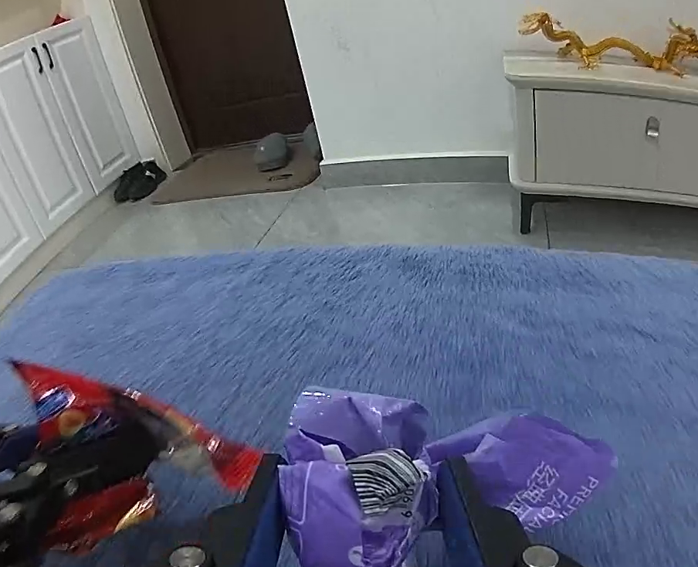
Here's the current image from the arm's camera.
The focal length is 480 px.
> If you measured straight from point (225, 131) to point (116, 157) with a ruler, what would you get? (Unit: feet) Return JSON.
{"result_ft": 1.8}
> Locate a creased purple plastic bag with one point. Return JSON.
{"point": [371, 507]}
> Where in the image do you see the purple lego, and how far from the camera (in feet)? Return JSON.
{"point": null, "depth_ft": null}
